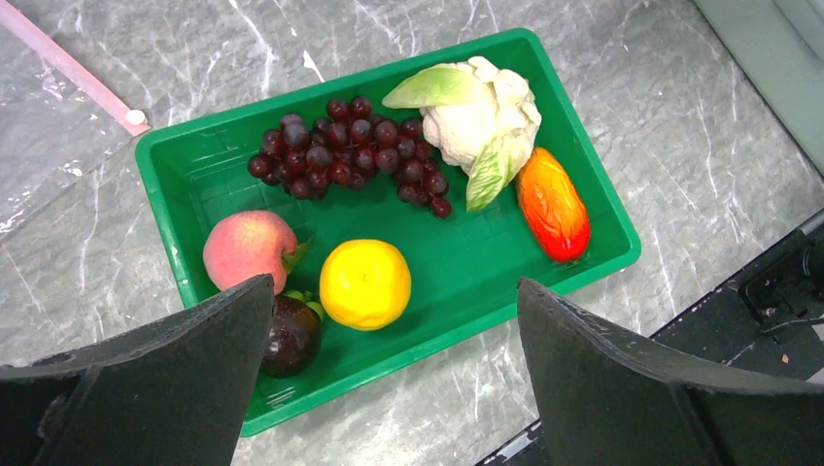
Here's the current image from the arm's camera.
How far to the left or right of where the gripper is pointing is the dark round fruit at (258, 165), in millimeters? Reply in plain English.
Relative to the jaws, the side-to-side position of the dark round fruit at (258, 165) is 124 millimeters to the left.
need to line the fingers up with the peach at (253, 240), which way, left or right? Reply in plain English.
To line up with the peach at (253, 240), the gripper must shift left.
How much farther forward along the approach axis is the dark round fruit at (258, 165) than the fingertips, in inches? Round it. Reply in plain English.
Along the gripper's pointing direction, the dark round fruit at (258, 165) lies ahead of the fingertips by 7 inches.
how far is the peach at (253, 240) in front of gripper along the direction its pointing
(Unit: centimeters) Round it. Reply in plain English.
The along-axis distance from the fingertips to the peach at (253, 240) works out to 11 centimeters.
